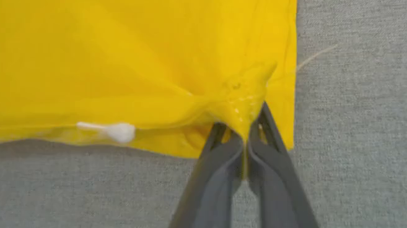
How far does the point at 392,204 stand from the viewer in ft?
0.41

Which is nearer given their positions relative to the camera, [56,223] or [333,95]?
[333,95]

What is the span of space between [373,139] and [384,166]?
0.01 m

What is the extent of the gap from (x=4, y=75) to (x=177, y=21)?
0.12 m

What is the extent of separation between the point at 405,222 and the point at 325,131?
0.05m

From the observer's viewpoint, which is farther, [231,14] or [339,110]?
[231,14]

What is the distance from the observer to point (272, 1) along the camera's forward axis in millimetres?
153

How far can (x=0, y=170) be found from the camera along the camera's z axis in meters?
0.19

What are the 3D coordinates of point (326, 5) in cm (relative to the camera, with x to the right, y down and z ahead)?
(6.3, -5.5, 14.7)

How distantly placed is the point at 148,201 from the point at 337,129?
0.10m

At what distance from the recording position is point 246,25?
154 mm

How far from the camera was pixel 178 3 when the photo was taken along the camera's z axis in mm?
172

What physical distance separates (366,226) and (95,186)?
13.1 centimetres

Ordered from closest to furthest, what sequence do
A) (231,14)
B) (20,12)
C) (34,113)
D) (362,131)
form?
(362,131)
(231,14)
(34,113)
(20,12)

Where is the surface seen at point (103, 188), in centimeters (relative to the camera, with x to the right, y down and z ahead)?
(-5.1, 3.8, 17.0)

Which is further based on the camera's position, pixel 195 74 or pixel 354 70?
pixel 195 74

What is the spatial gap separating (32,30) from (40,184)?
9.8 centimetres

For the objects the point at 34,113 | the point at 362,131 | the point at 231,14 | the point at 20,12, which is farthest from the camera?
the point at 20,12

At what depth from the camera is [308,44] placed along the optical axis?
14.5cm

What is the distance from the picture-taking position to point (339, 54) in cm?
14.0

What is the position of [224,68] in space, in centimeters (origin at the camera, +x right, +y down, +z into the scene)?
(1.1, -2.3, 15.2)

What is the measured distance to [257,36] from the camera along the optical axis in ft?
0.49

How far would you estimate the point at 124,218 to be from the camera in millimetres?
164
